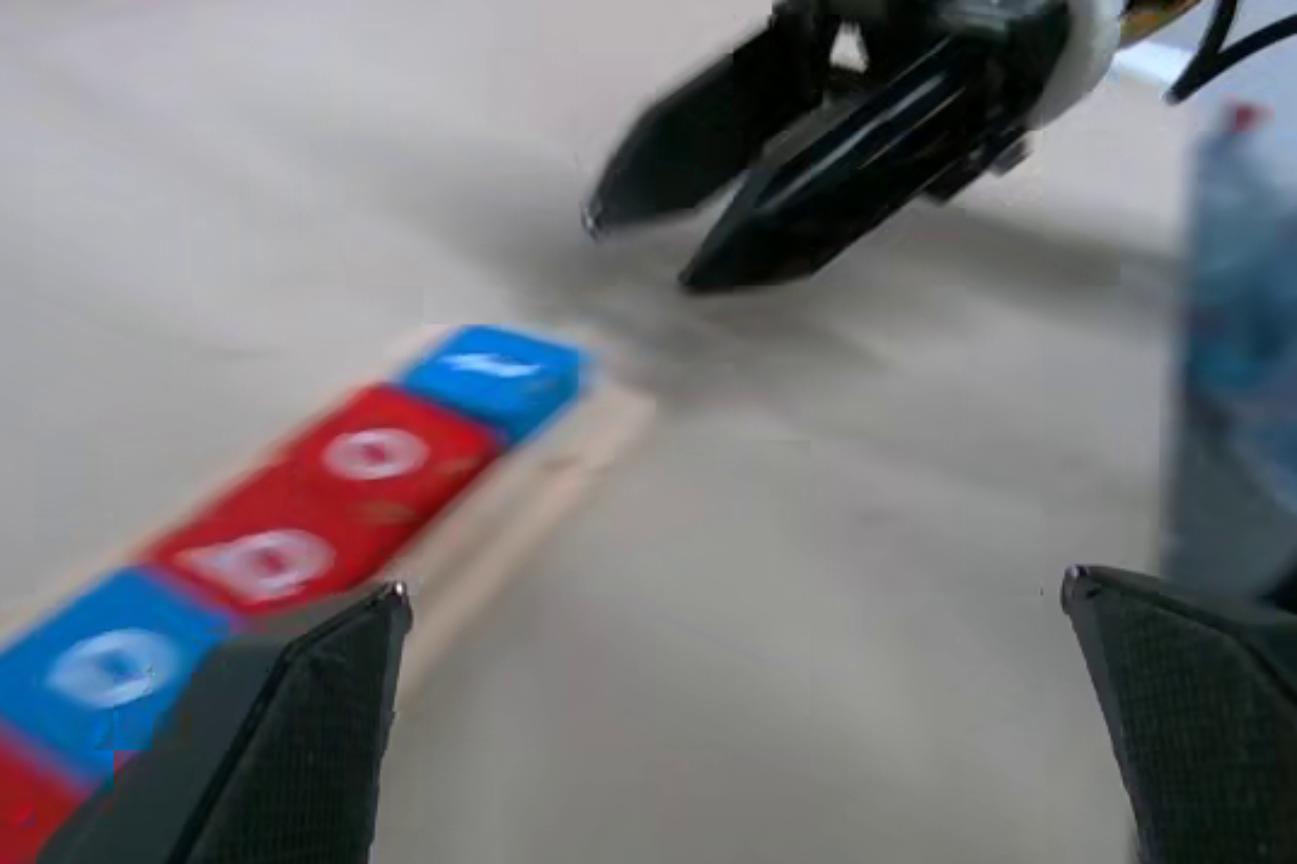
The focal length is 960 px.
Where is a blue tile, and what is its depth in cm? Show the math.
Pixel: (88, 683)
Edge pixels: (32, 742), (156, 578)
Span in the image = √((156 - 32)² + (742 - 578)²) = 206 px
Actual span ≈ 3.2 cm
Distance from the camera = focal length × actual span / span in the image = 960 × 3.2 / 206 = 14.9 cm
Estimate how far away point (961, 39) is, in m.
0.198
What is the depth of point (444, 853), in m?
0.137
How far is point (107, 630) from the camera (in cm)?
14.5
